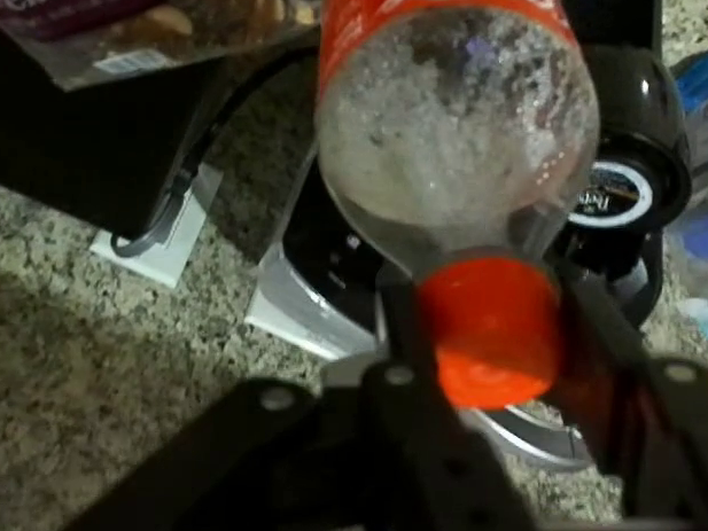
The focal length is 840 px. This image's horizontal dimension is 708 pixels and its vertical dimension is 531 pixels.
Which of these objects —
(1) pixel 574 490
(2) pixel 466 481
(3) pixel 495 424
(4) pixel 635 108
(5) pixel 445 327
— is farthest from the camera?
(1) pixel 574 490

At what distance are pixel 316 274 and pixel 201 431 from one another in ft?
1.229

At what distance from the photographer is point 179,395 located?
24.06 inches

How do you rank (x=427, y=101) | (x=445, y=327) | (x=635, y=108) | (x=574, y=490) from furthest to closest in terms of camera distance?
(x=574, y=490), (x=635, y=108), (x=427, y=101), (x=445, y=327)

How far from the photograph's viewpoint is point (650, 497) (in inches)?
4.86

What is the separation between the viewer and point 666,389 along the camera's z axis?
0.125m

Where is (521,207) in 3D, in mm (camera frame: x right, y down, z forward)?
(37, -13, 186)

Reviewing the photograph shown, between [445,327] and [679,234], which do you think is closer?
[445,327]

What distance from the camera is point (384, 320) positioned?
154mm

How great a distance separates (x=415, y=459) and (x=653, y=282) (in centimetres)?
41.6

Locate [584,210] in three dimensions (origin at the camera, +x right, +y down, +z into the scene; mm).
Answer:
(120, -29, 439)

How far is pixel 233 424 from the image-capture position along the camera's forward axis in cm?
11.3

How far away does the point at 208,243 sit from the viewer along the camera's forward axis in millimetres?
664

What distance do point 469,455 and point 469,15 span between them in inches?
4.86

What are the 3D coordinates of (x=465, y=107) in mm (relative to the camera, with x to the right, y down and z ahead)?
(25, -35, 186)

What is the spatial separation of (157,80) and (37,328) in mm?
257

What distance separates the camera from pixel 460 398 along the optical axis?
0.167m

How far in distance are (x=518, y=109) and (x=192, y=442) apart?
112mm

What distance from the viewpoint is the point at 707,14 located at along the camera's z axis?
64.6 centimetres

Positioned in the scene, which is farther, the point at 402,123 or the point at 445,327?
the point at 402,123

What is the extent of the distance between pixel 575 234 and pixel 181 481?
0.378 m

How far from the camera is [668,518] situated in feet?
0.365
